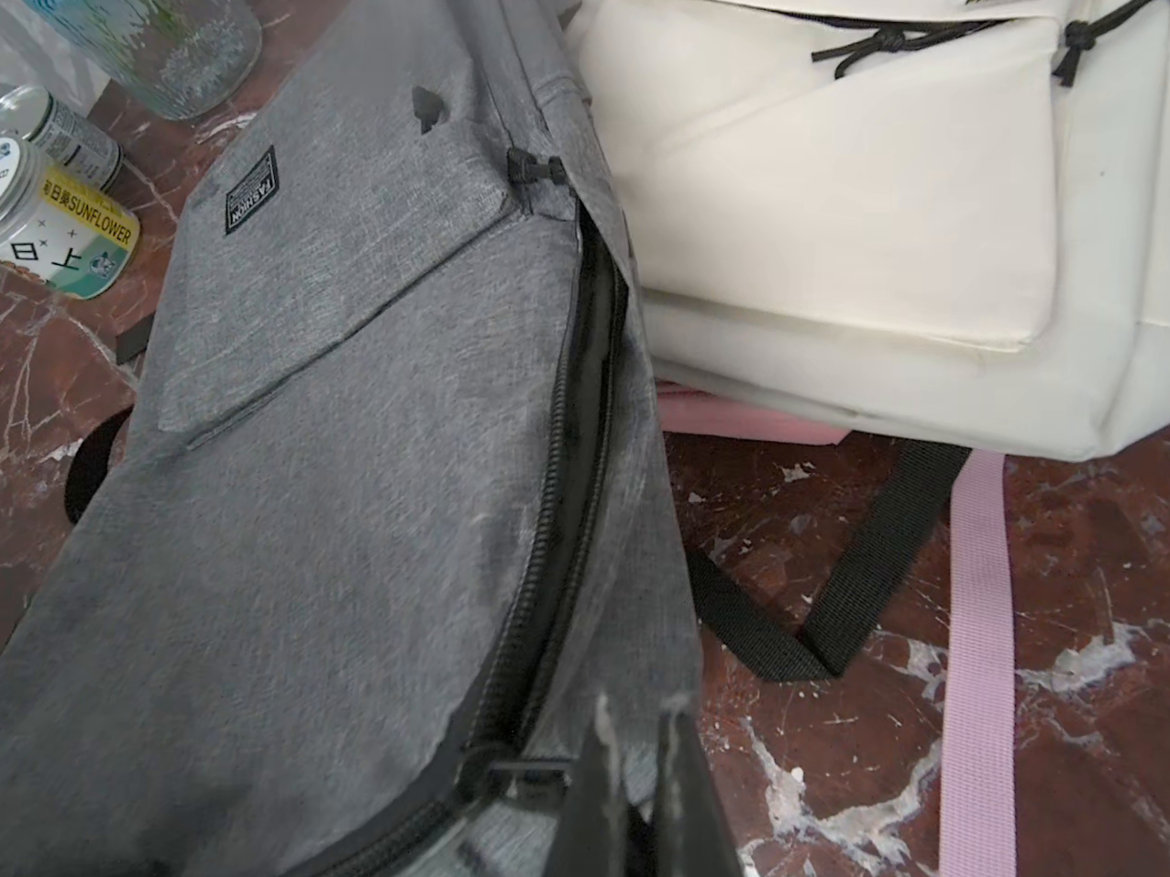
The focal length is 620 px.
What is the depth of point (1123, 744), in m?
0.234
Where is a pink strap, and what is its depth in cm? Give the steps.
Position in the image: (978, 814)
Edges: (945, 690), (1013, 690)
Apparent span = 1013 - 945 = 68 px
Real span ≈ 2.6 cm
Depth = focal length * real span / apparent span = 620 * 2.6 / 68 = 23.7 cm
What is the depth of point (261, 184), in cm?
32.5
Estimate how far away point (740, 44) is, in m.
0.308
